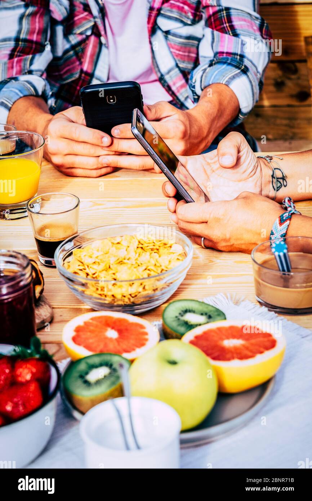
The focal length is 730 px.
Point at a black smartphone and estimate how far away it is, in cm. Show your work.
Location: (166, 159)
Edges: (132, 113), (199, 201)
Size in pixels = √((199 - 132)² + (201 - 113)²) = 111 px
Actual size ≈ 14.3 cm
Depth = focal length × actual size / size in pixels = 730 × 14.3 / 111 = 94.0 cm
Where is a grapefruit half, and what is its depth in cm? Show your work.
Location: (239, 352)
Edges: (183, 336), (279, 364)
Size in pixels = √((279 - 183)² + (364 - 336)²) = 100 px
Actual size ≈ 9.1 cm
Depth = focal length × actual size / size in pixels = 730 × 9.1 / 100 = 66.4 cm
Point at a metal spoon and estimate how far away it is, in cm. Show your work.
Location: (128, 397)
Edges: (121, 362), (137, 448)
Size in pixels = √((137 - 121)² + (448 - 362)²) = 87 px
Actual size ≈ 6.7 cm
Depth = focal length × actual size / size in pixels = 730 × 6.7 / 87 = 56.2 cm
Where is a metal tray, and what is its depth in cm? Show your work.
Location: (218, 416)
Edges: (77, 419), (262, 406)
Size in pixels = √((262 - 77)² + (419 - 406)²) = 185 px
Actual size ≈ 16.1 cm
Depth = focal length × actual size / size in pixels = 730 × 16.1 / 185 = 63.5 cm
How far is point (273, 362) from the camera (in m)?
0.654
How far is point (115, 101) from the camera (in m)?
1.051
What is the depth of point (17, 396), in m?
0.592
